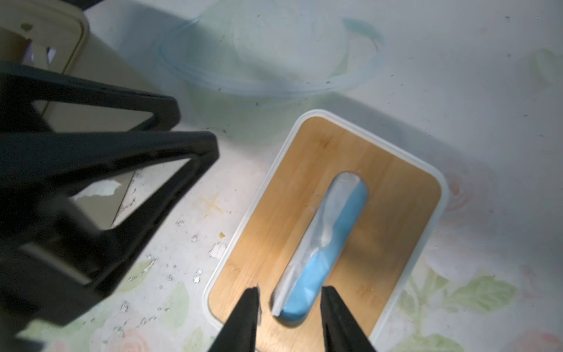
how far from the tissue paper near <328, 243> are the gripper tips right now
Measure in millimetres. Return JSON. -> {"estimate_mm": 61}
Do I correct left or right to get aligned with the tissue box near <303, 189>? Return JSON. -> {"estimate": "right"}
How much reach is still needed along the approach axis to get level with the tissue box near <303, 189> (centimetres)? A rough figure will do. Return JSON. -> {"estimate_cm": 7}
